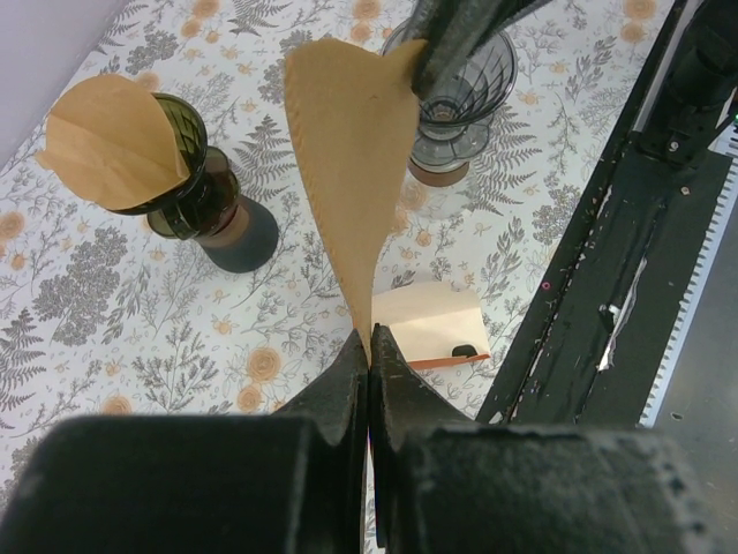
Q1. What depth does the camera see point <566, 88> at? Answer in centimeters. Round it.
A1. 56

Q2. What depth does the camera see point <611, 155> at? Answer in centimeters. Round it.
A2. 53

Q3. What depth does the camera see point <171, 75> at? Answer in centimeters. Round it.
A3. 63

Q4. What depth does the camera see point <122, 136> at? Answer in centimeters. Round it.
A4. 37

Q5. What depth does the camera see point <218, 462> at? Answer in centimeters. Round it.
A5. 3

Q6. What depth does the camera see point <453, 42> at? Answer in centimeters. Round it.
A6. 10

